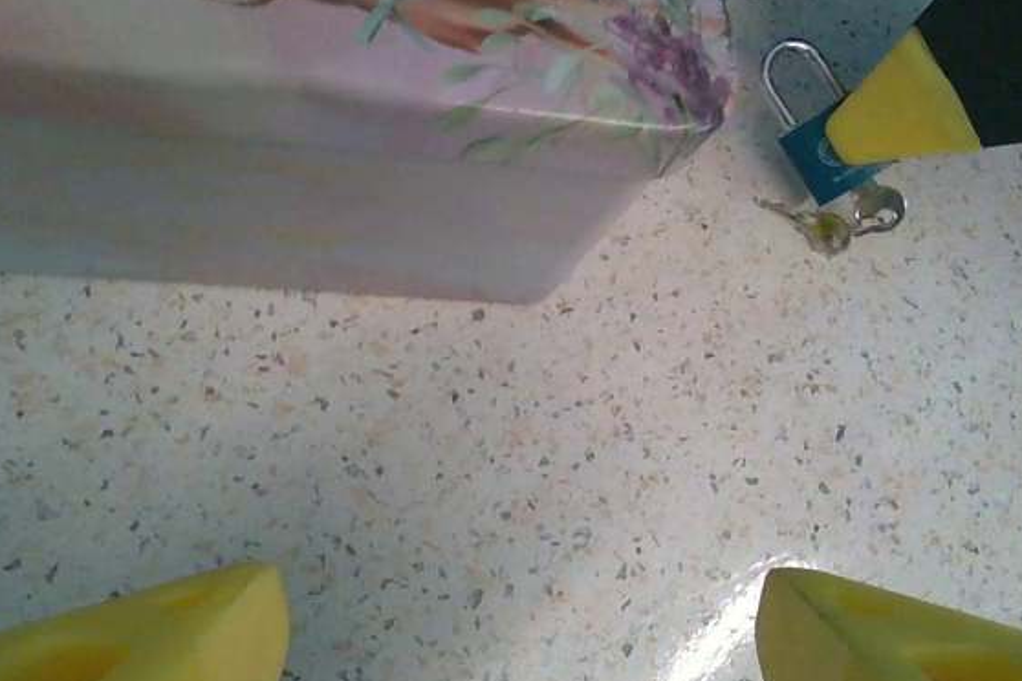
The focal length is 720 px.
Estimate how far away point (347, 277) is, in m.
0.170
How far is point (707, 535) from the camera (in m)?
0.187
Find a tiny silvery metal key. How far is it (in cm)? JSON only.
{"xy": [880, 205], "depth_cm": 21.2}
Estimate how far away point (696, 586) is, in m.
0.182
